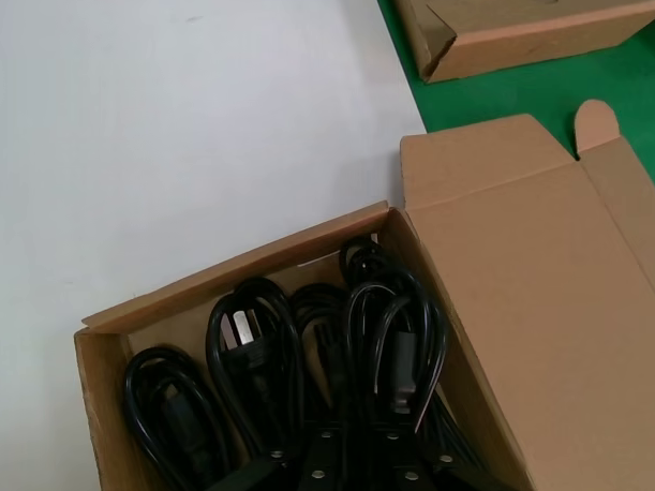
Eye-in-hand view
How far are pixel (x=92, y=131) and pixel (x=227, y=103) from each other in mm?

About 94mm.

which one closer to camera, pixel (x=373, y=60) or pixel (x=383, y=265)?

Pixel (x=383, y=265).

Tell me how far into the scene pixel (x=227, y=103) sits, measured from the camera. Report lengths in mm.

About 303mm.

